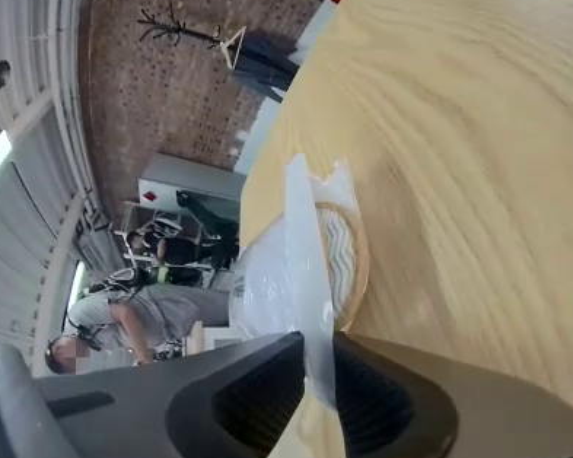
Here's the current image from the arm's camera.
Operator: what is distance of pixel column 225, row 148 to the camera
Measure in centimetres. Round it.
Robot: 278 cm
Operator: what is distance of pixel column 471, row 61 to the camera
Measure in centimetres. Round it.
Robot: 8 cm
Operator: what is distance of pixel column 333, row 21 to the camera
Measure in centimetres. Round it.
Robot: 24 cm
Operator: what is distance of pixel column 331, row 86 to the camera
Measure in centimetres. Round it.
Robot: 21 cm
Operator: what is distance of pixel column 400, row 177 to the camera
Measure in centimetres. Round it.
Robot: 12 cm
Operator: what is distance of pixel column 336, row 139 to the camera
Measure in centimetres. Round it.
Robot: 19 cm
